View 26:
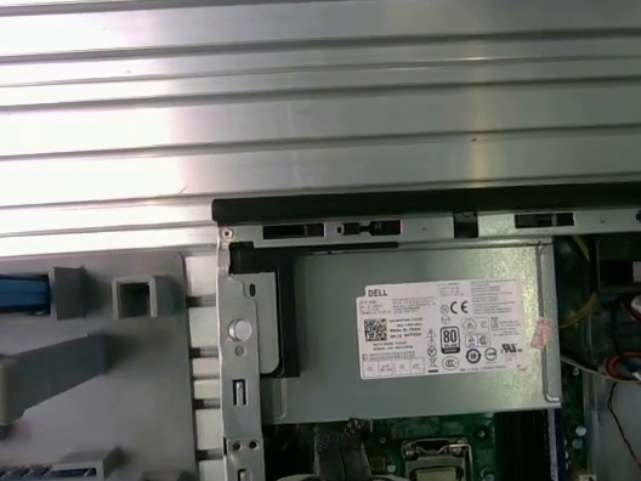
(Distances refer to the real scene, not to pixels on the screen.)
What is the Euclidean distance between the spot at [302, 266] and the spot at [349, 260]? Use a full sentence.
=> The direct distance between the spot at [302, 266] and the spot at [349, 260] works out to 21 mm.
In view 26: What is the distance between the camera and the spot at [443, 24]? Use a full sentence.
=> The distance from the camera to the spot at [443, 24] is 395 mm.
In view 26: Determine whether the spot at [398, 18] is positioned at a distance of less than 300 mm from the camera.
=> No
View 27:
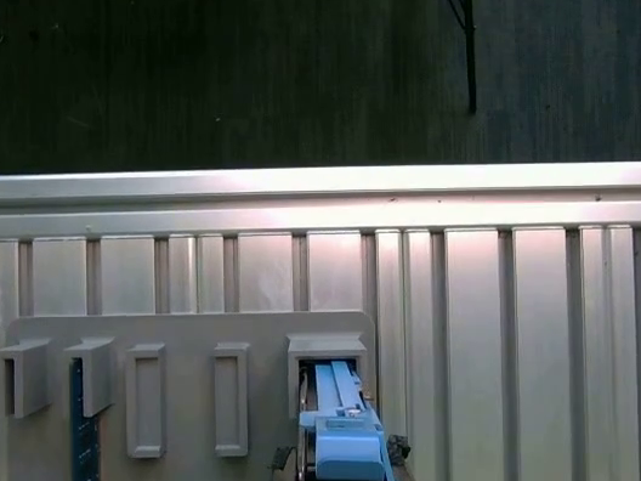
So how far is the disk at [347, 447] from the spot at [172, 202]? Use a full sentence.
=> The straight-line distance between the disk at [347, 447] and the spot at [172, 202] is 191 mm.
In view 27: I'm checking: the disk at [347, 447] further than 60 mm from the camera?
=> Yes
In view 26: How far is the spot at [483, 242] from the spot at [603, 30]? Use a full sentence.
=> Taking depth into account, the spot at [483, 242] and the spot at [603, 30] are 292 mm apart.
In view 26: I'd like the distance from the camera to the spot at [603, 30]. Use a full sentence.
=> Relative to the camera, the spot at [603, 30] sits at a depth of 400 mm.
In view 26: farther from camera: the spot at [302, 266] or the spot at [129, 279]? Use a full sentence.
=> Of the pair the spot at [302, 266] and the spot at [129, 279], the one farther out is the spot at [129, 279].
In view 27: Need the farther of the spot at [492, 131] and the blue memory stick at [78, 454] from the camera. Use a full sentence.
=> Between the blue memory stick at [78, 454] and the spot at [492, 131], the one that lies farther from the camera is the spot at [492, 131].
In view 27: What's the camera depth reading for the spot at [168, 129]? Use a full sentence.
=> As far as I can tell, the spot at [168, 129] is 1097 mm from the camera.
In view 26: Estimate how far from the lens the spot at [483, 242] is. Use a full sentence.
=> As far as I can tell, the spot at [483, 242] is 220 mm from the camera.
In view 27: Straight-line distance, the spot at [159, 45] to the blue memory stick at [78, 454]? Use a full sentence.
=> Between the spot at [159, 45] and the blue memory stick at [78, 454], the distance is 1063 mm.
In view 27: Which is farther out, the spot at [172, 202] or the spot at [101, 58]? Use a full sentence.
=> From the camera's viewpoint, the farther of the spot at [172, 202] and the spot at [101, 58] is the spot at [101, 58].
